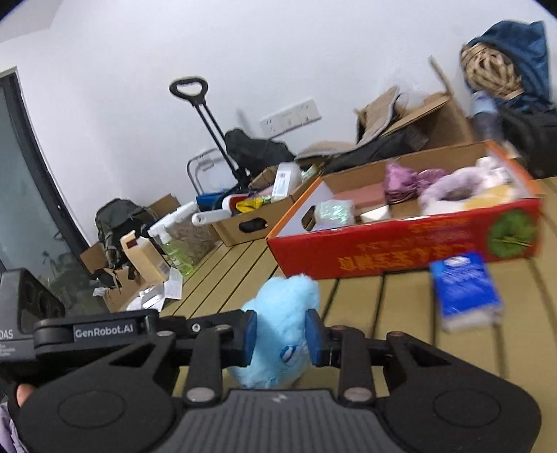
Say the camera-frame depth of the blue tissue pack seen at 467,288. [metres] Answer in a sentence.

Relative to the camera, the blue tissue pack seen at 467,288 sits at a depth of 0.180 m.

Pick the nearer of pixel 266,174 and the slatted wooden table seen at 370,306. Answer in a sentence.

When pixel 266,174 and the slatted wooden table seen at 370,306 are compared by distance to the camera, the closer is the slatted wooden table seen at 370,306.

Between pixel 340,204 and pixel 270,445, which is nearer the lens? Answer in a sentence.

In the comparison between pixel 270,445 and pixel 340,204, the closer to the camera is pixel 270,445.

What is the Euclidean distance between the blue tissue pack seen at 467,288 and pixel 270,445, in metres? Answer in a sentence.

The direct distance between the blue tissue pack seen at 467,288 and pixel 270,445 works out to 0.216 m.

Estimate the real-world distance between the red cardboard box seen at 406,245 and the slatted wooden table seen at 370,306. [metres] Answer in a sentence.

The Euclidean distance from the red cardboard box seen at 406,245 to the slatted wooden table seen at 370,306 measures 0.073 m.

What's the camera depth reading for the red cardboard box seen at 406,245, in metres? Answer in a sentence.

The distance between the lens and the red cardboard box seen at 406,245 is 0.252 m.

